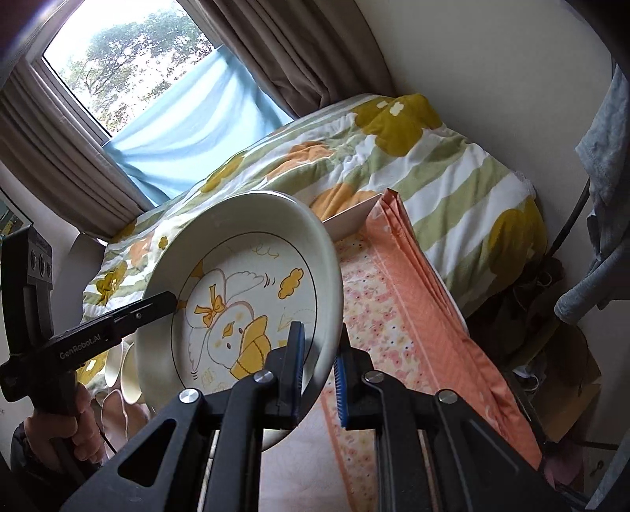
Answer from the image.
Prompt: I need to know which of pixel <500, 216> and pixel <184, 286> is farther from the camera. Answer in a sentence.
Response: The more distant is pixel <500, 216>.

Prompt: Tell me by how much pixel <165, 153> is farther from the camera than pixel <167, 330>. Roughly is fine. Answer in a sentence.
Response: Pixel <165, 153> sits 39 inches further back.

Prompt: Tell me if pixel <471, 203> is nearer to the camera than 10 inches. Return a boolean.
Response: False

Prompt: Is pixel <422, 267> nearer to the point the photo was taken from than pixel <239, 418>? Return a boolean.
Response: False

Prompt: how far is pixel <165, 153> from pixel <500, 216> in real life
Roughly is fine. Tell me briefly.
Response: Best guess: 65 inches.

